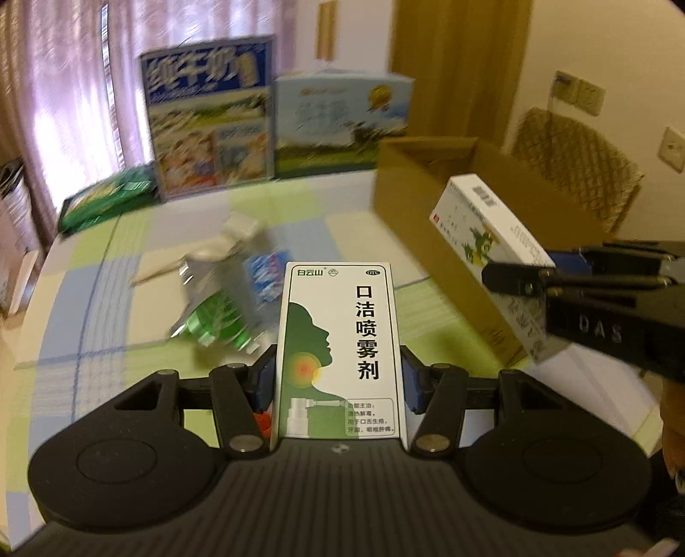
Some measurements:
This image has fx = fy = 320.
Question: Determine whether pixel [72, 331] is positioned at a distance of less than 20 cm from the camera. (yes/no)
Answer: no

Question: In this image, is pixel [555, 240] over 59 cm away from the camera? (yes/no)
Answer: no

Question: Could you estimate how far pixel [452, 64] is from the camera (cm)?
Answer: I'd estimate 67.3 cm.

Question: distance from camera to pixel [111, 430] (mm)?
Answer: 52 mm from the camera.

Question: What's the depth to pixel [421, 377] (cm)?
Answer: The depth is 10.5 cm.

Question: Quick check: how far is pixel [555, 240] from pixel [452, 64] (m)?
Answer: Estimated: 0.565 m.

